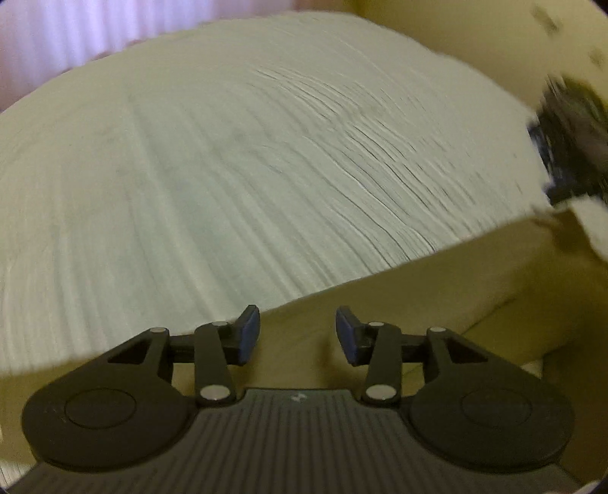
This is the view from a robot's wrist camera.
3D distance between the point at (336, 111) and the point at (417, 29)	170 cm.
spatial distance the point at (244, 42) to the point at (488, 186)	55 cm.
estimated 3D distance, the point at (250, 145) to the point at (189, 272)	16 cm.
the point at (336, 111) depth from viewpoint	35 cm.
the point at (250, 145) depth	29 cm.
